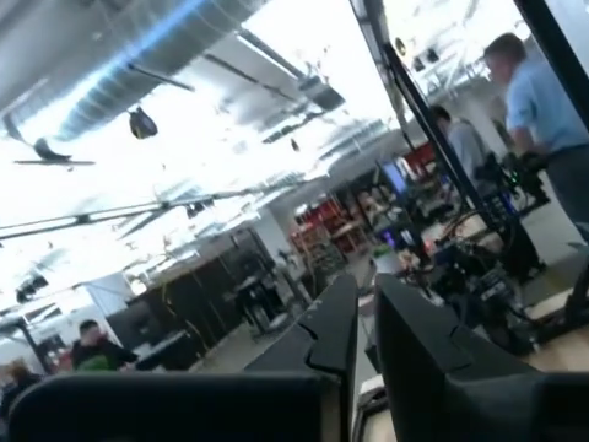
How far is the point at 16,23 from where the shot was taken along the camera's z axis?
2429mm

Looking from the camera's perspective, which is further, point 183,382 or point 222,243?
point 222,243

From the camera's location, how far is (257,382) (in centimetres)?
3.6

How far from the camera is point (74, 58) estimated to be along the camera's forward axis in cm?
268.9

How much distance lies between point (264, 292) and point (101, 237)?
2102 mm

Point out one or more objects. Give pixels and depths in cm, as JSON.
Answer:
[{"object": "light blue shirt", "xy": [539, 109], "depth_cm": 190.2}]

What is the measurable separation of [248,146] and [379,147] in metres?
1.76

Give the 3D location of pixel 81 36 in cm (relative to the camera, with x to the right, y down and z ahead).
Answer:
(-133.6, -116.8, 265.4)

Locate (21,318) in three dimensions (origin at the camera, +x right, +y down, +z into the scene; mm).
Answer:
(-2911, 1048, 4542)

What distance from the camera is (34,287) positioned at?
4682 millimetres

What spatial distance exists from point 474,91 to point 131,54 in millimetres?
3851

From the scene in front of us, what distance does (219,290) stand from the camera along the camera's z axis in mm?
5293

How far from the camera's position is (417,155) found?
482.1 cm

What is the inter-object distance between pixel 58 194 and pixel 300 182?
2706 mm

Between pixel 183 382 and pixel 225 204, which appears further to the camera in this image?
pixel 225 204

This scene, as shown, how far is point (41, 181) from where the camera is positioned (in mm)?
3853

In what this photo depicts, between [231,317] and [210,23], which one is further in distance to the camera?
[231,317]

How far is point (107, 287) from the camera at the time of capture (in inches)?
194.35
